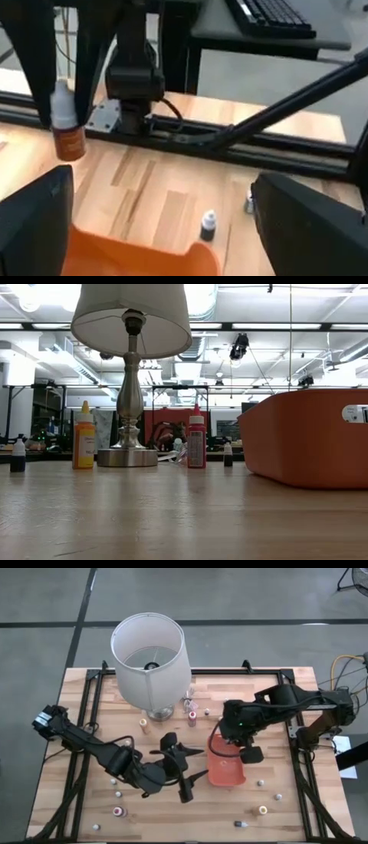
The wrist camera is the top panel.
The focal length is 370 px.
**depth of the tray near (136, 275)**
17.1 inches

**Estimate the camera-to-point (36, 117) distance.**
25.3 inches

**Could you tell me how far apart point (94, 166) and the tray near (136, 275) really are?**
8.2 inches

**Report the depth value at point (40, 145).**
24.0 inches

